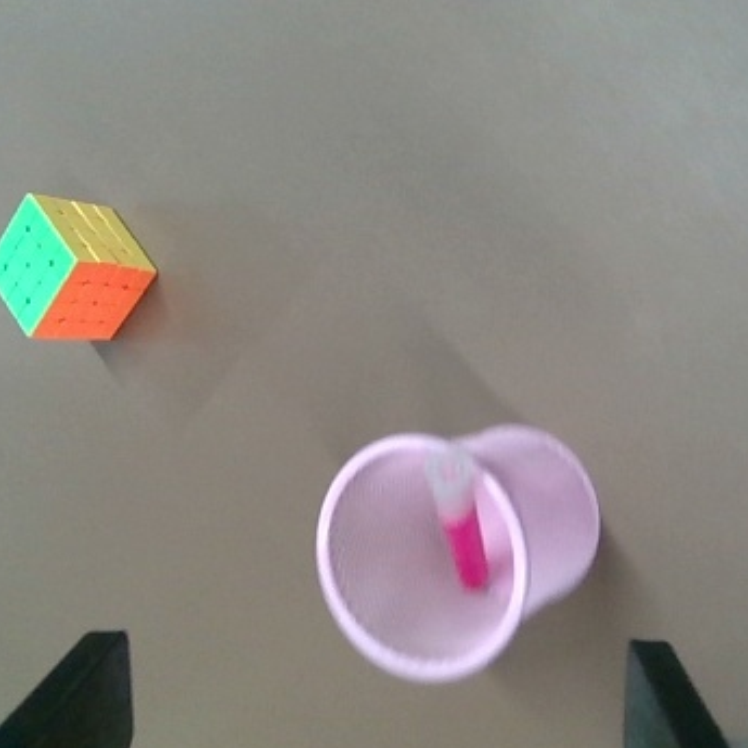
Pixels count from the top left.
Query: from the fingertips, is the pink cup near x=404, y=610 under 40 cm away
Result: yep
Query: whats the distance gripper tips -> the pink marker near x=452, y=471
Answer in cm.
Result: 14.4 cm
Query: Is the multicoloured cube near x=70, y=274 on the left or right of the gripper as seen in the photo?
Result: left
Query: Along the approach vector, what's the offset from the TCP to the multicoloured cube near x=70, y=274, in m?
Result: 0.302 m
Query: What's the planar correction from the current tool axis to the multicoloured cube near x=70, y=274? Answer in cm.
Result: 18.7 cm to the left / 8.9 cm up
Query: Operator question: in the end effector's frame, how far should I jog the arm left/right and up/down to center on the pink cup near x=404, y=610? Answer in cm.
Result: 0.1 cm to the left / 5.4 cm down
